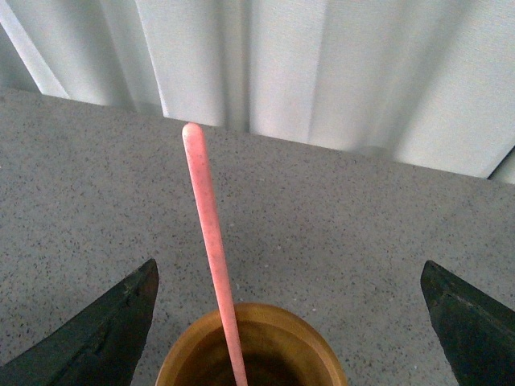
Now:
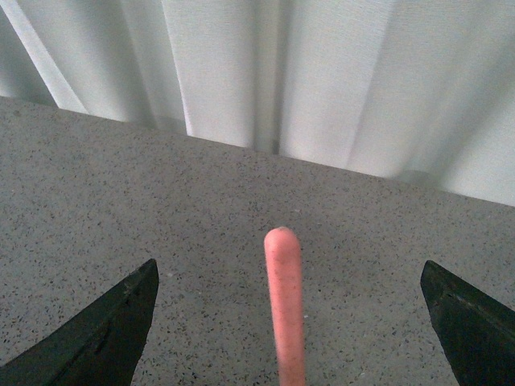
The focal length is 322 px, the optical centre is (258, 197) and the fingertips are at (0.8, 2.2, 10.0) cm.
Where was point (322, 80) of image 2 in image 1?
[279, 60]
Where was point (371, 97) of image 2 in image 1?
[321, 75]
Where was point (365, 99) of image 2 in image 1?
[317, 76]
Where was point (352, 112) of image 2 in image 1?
[306, 89]
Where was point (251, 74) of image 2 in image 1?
[218, 57]
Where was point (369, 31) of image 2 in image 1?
[312, 14]
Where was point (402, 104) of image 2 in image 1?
[350, 80]
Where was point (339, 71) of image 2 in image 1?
[292, 51]
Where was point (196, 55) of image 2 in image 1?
[167, 39]
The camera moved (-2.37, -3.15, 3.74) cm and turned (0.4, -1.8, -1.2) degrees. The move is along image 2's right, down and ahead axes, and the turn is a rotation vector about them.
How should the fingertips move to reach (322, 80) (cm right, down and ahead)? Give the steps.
In image 1: (279, 60)
Lens distortion: small
Corrected for the turn = (279, 60) rotated by (-0.4, 1.8, 1.2) degrees = (292, 63)
Shift in x = 292 - 322 = -30 px
Pixels from centre = 292 - 258 = 34 px
Depth = (focal length * move right - pixels from centre * move ahead) / shift = (322 * (-2.37) - 34 * 3.74) / (-30) = (-763.14 - 127.16) / (-30) = -890.3 / (-30) = 29.7 cm
Right of the camera = (x - centre x) * depth / focal length = (322 - 258) * 29.7 / 322 = 5.9 cm
Down from the camera = (y - centre y) * depth / focal length = (80 - 197) * 29.7 / 322 = -10.8 cm
From the fingertips = (right, down, depth) - fingertips = (5.9, -10.8, 29.7) - (0.8, 2.2, 10.0) = (5.1, -13.0, 19.7) cm
Between the fingers? no
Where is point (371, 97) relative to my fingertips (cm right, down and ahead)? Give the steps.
In image 1: (321, 75)
Lens distortion: small
Corrected for the turn = (321, 75) rotated by (-0.4, 1.8, 1.2) degrees = (334, 78)
Shift in x = 334 - 371 = -37 px
Pixels from centre = 334 - 258 = 76 px
Depth = (focal length * move right - pixels from centre * move ahead) / shift = (322 * (-2.37) - 76 * 3.74) / (-37) = (-763.14 - 284.24) / (-37) = -1047.38 / (-37) = 28.3 cm
Right of the camera ~ 10.1 cm
Down from the camera ~ -8.9 cm
From the fingertips = (right, down, depth) - fingertips = (10.1, -8.9, 28.3) - (0.8, 2.2, 10.0) = (9.3, -11.1, 18.3) cm
Between the fingers? no
